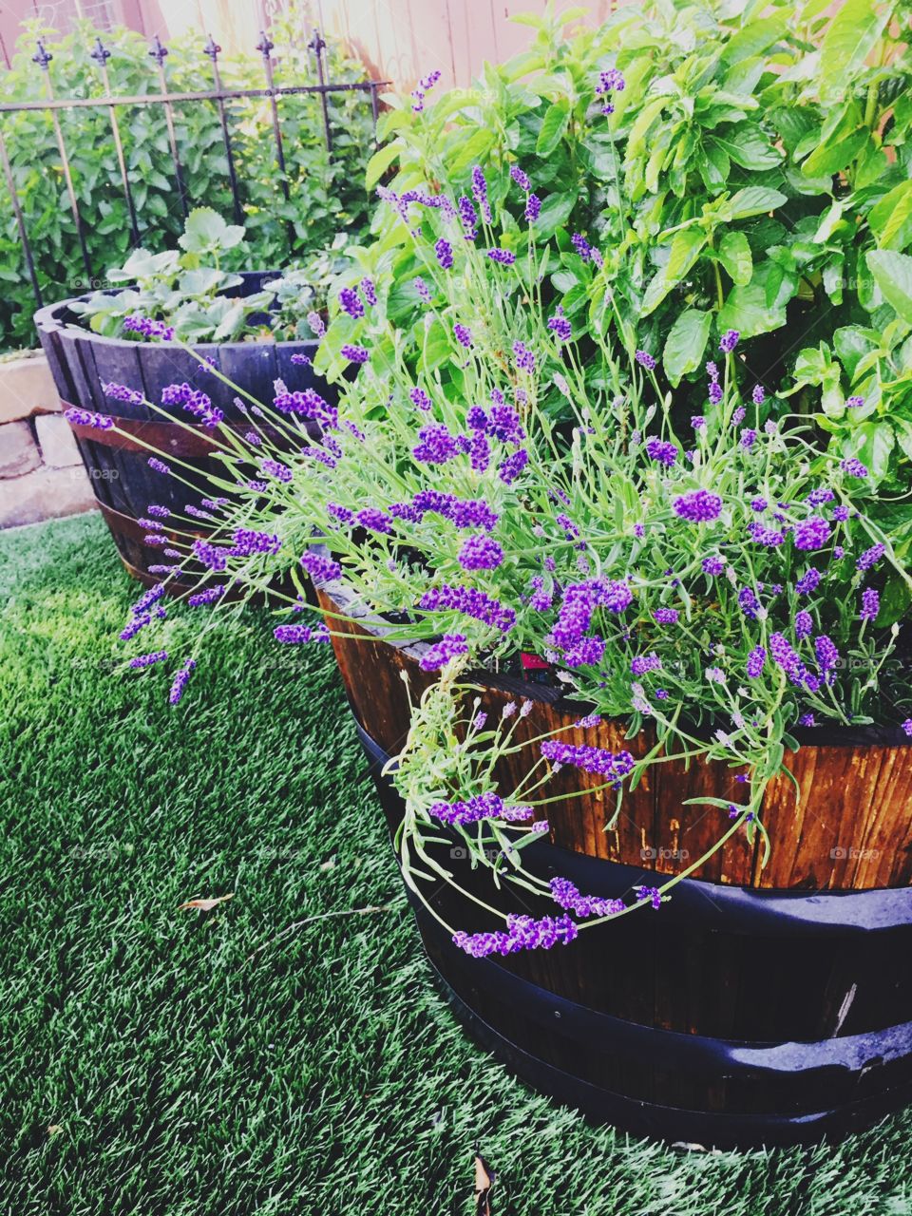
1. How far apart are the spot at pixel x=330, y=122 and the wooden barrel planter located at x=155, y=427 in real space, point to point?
My estimate is 1.24 m.
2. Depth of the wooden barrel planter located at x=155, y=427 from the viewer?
Approximately 1.93 m.
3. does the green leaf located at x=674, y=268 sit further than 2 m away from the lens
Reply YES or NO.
NO
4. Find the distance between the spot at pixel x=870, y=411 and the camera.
The camera is 1.08 m from the spot at pixel x=870, y=411.
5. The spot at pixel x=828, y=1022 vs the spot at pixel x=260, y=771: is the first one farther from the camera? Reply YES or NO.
NO
